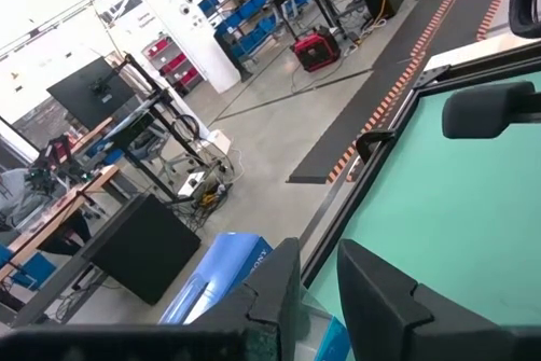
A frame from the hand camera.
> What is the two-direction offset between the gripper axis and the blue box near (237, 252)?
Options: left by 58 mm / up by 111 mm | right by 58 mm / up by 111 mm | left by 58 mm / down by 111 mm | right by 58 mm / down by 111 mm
left by 58 mm / down by 111 mm
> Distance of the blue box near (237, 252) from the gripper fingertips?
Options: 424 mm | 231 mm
231 mm
